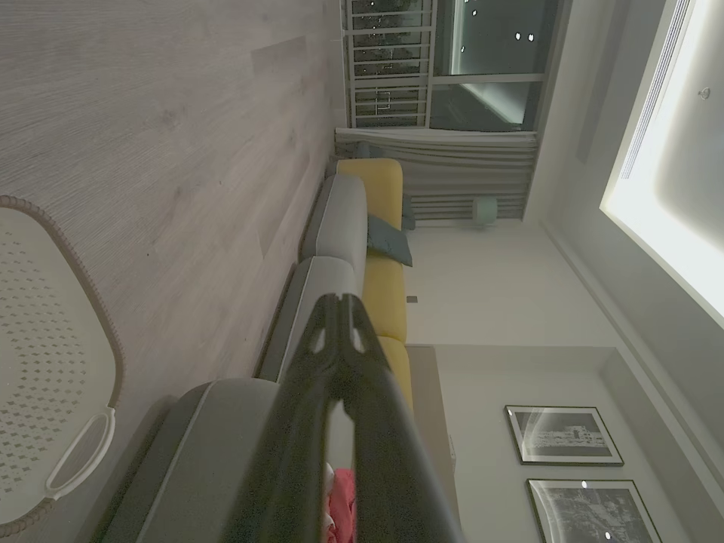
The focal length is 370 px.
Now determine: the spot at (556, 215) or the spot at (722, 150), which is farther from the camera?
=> The spot at (556, 215) sits farther back.
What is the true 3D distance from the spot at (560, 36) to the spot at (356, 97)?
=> Roughly 7.2 ft in a straight line.
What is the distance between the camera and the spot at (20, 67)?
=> Approximately 1.5 ft.
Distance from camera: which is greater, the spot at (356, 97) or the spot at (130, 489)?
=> The farther one is the spot at (356, 97).
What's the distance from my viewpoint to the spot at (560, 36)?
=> It's about 12.0 ft away.
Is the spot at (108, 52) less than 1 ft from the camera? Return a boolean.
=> false
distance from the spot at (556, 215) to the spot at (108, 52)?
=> About 15.8 ft.
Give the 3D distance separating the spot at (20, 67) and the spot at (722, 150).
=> I get 13.0 ft.
